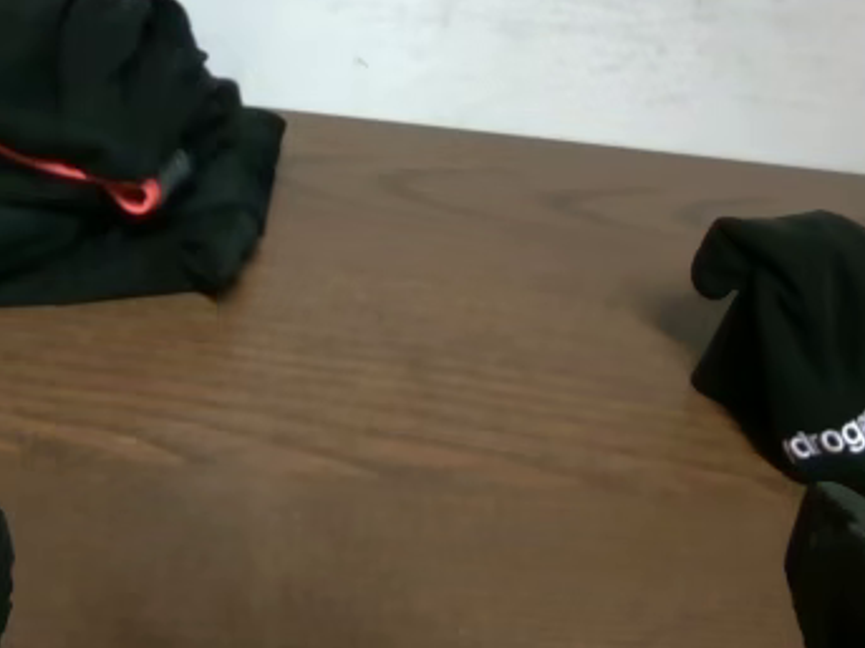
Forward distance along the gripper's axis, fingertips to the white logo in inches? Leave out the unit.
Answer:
8
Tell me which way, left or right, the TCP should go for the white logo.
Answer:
right
